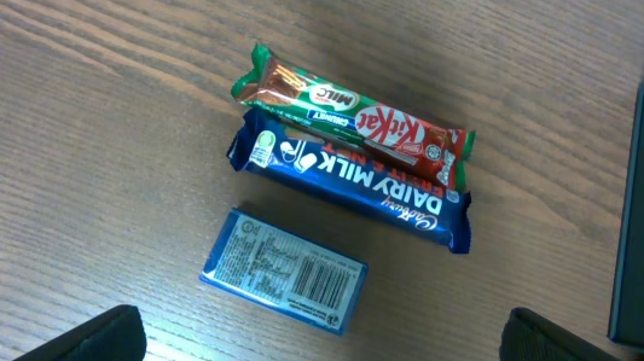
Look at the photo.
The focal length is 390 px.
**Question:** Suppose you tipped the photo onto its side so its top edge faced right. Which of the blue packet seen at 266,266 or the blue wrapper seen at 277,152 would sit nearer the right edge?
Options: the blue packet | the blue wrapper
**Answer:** the blue wrapper

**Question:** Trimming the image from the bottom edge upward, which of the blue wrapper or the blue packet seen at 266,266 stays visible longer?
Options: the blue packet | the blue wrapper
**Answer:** the blue wrapper

